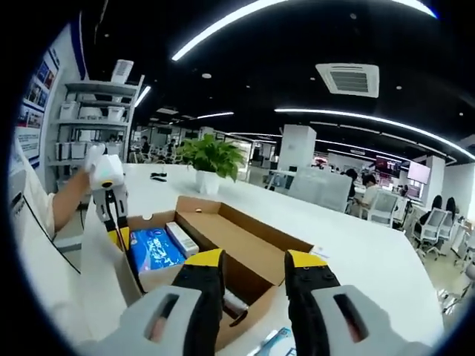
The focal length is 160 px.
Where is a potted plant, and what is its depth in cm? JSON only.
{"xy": [211, 159], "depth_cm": 79.3}
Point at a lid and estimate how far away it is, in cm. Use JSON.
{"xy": [249, 241], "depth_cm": 32.9}
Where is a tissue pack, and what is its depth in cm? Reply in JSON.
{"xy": [154, 250], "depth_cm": 22.7}
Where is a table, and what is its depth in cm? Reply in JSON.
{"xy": [356, 245], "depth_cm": 46.8}
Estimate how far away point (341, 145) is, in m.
4.801
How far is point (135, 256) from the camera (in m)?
0.195
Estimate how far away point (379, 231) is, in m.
0.601
